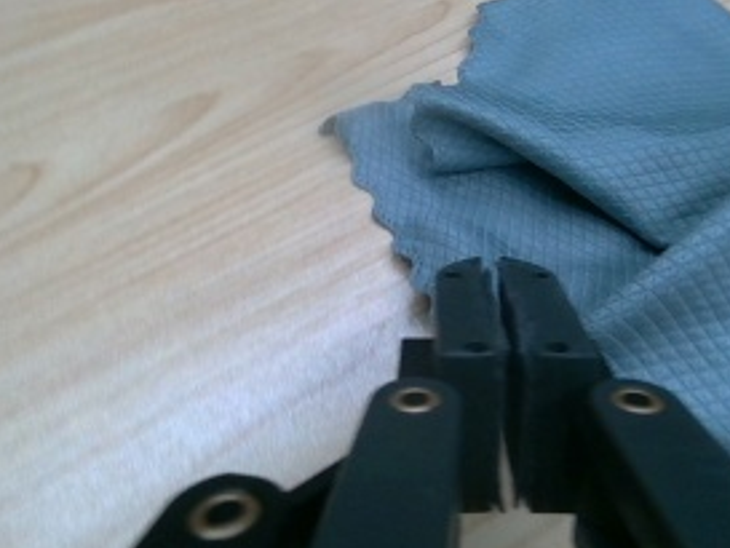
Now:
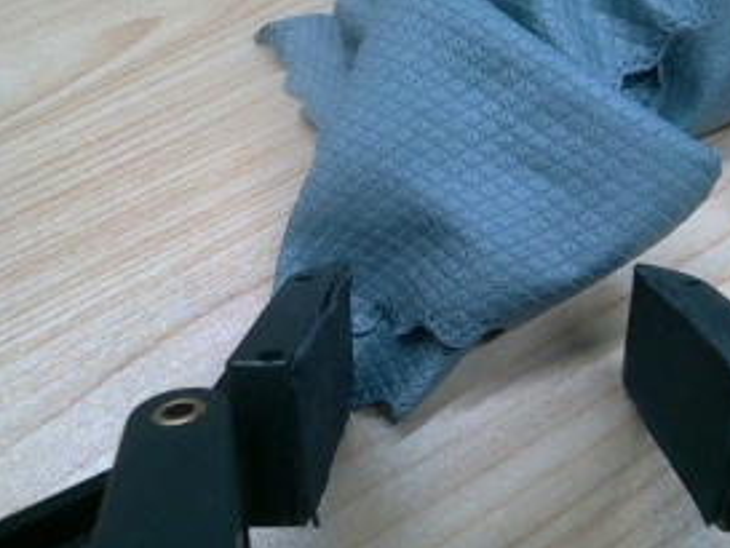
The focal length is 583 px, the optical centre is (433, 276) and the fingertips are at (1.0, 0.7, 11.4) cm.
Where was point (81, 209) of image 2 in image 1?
[158, 298]
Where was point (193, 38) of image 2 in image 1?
[254, 117]
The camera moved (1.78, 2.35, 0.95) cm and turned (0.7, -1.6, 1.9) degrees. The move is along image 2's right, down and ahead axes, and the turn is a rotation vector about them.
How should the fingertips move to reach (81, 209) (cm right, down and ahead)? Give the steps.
Same point in image 1: (158, 298)
Lens distortion: small
Without the rotation = (158, 298) rotated by (-0.7, 1.6, -1.9) degrees = (178, 314)
Shift in y = 314 - 209 = 105 px
Pixels from centre = 314 - 276 = 38 px
Depth = (focal length · move down - pixels from centre · move ahead) / shift = (583 · 2.35 - 38 · 0.95) / 105 = (1370.05 - 36.1) / 105 = 1333.95 / 105 = 12.7 cm
Right of the camera = (x - centre x) · depth / focal length = (81 - 433) · 12.7 / 583 = -7.7 cm
Down from the camera = (y - centre y) · depth / focal length = (209 - 276) · 12.7 / 583 = -1.5 cm
From the fingertips = (right, down, depth) - fingertips = (-7.7, -1.5, 12.7) - (1.0, 0.7, 11.4) = (-8.7, -2.2, 1.3) cm
Would closing now pinch that exact spot? no
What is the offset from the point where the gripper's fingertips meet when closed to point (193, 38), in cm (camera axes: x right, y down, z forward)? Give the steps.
Same point in image 1: (254, 117)
Lens distortion: small
Without the rotation = (254, 117) rotated by (-0.7, 1.6, -1.9) degrees = (267, 132)
Shift in y = 132 - 38 = 94 px
Pixels from centre = 132 - 276 = -144 px
Depth = (focal length · move down - pixels from centre · move ahead) / shift = (583 · 2.35 - (-144) · 0.95) / 94 = (1370.05 - (-136.8)) / 94 = 1506.85 / 94 = 16.0 cm
Right of the camera = (x - centre x) · depth / focal length = (193 - 433) · 16.0 / 583 = -6.6 cm
Down from the camera = (y - centre y) · depth / focal length = (38 - 276) · 16.0 / 583 = -6.5 cm
From the fingertips = (right, down, depth) - fingertips = (-6.6, -6.5, 16.0) - (1.0, 0.7, 11.4) = (-7.6, -7.2, 4.6) cm
Would closing now pinch that exact spot? no
